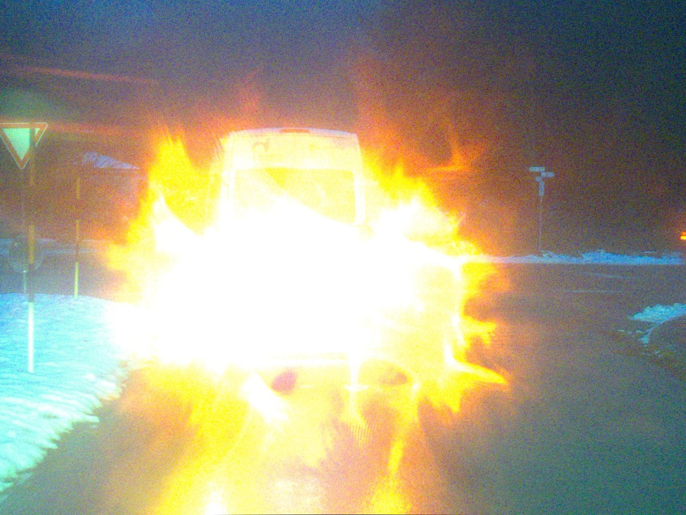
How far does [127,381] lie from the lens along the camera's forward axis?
13.1 meters

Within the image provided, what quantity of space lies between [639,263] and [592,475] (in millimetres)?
33407

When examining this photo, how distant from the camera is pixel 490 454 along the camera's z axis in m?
9.92

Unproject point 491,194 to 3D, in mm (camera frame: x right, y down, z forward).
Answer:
(6134, -2602, 60659)

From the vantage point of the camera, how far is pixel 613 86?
5705 centimetres

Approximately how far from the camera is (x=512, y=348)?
17894 millimetres

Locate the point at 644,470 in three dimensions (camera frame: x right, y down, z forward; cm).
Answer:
(191, 134, 934)

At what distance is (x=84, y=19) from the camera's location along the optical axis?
23.2 meters

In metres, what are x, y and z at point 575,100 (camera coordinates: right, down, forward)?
(9.07, -6.09, 57.34)

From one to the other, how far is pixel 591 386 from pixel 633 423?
2350 mm

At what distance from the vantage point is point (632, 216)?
157 feet

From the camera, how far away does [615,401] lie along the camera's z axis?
12624mm

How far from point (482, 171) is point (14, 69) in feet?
133

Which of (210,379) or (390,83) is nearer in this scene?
(210,379)

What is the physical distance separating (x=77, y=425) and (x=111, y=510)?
263 centimetres

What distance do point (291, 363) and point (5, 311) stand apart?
8.94 metres

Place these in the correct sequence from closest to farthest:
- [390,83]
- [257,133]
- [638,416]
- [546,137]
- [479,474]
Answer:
[479,474]
[638,416]
[257,133]
[546,137]
[390,83]

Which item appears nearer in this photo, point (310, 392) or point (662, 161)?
point (310, 392)

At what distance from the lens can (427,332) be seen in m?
11.3

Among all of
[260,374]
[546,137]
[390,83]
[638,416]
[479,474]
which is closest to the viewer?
[479,474]

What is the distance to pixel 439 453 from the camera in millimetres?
9907

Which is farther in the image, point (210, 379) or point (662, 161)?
point (662, 161)

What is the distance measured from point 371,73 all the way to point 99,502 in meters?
54.6
